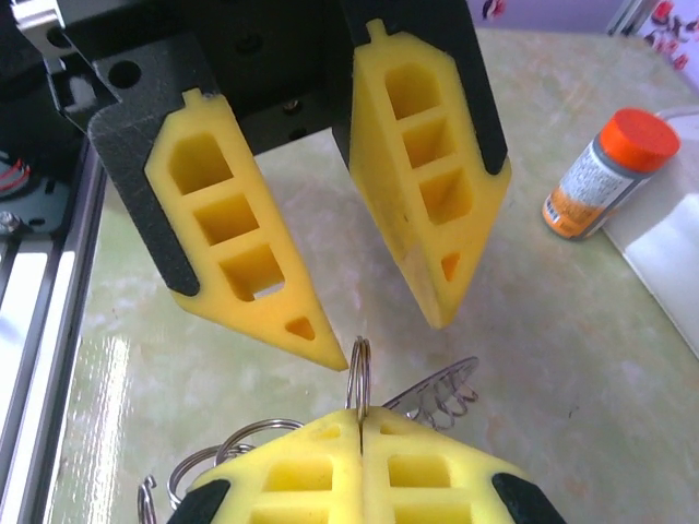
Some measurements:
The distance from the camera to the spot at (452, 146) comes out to 0.09 m.
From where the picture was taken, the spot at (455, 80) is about 0.09 m away.
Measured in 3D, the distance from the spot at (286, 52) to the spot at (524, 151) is 0.40 m.
